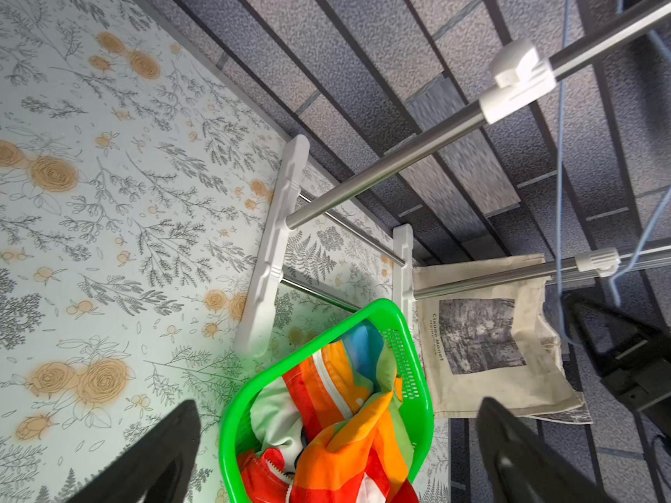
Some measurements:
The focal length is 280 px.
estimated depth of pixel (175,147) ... 16.4 inches
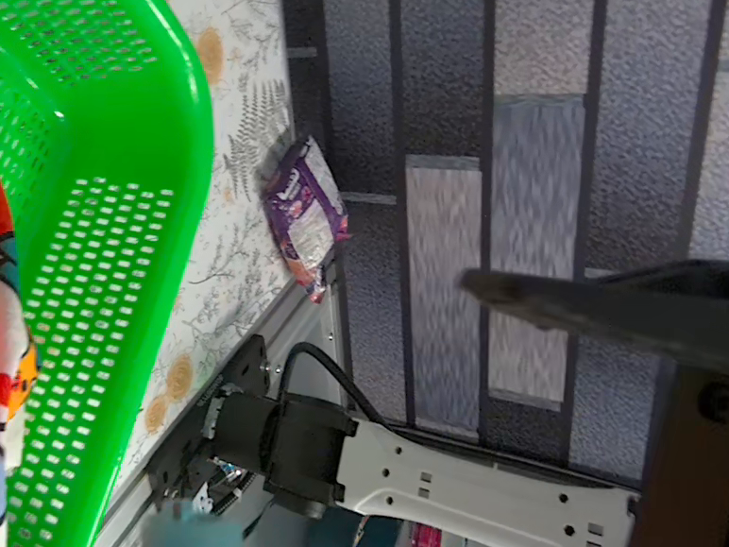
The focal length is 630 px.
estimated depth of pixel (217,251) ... 23.1 inches
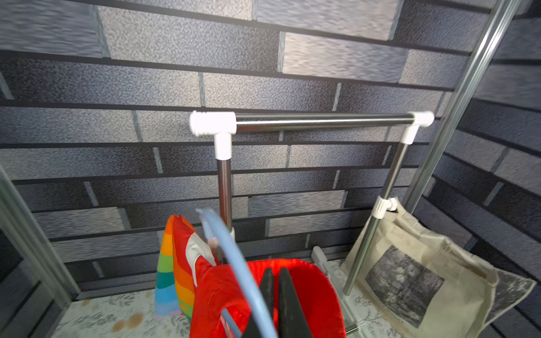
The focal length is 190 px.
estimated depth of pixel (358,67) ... 19.9 inches
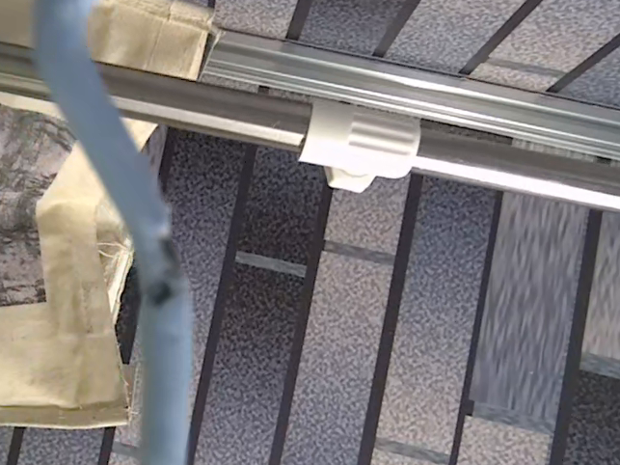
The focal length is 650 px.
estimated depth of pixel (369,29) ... 26.0 inches
